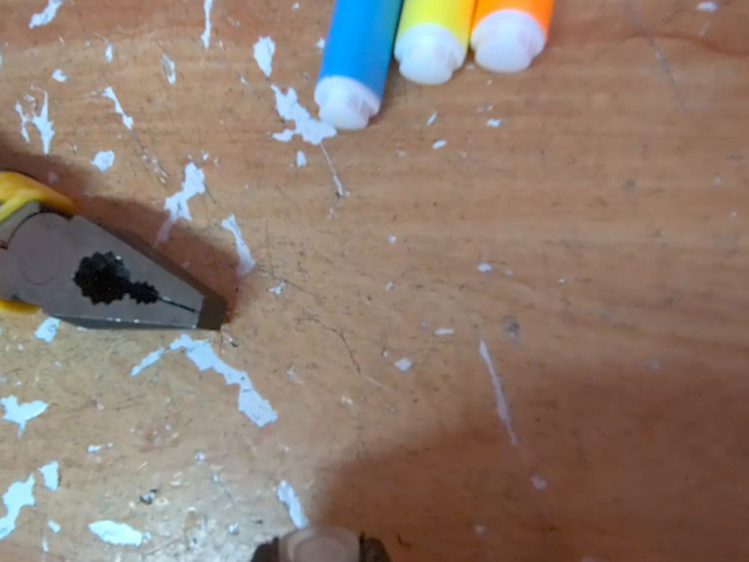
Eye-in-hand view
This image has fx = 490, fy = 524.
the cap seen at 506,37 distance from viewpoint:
0.102 meters.
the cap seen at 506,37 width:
0.015 meters.
